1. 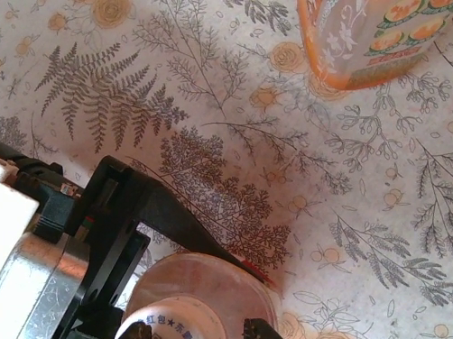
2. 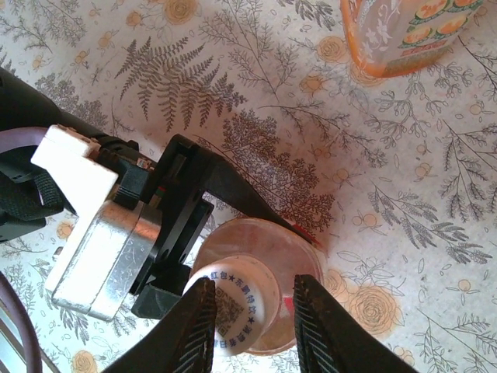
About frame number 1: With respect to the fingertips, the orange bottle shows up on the right side of the frame.
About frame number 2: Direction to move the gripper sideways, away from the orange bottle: left.
